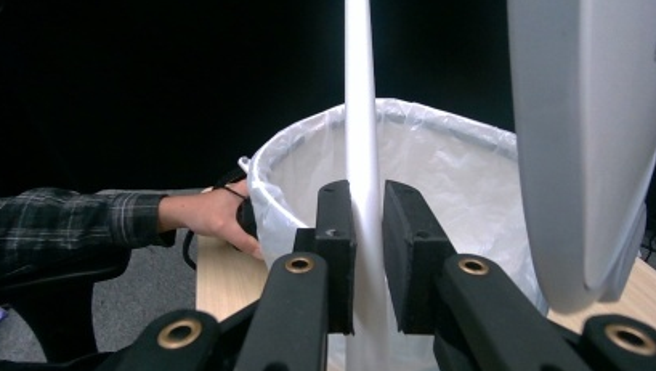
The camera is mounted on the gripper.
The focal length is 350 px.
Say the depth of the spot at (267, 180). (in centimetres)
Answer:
23.2 cm
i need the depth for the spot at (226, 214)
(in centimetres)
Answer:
40.6 cm
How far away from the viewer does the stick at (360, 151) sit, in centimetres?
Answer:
12.6 cm
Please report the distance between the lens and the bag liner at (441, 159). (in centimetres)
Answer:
31.6 cm
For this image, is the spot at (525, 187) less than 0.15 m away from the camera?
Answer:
yes
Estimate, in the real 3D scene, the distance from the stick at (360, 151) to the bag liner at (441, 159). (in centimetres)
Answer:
21.1 cm
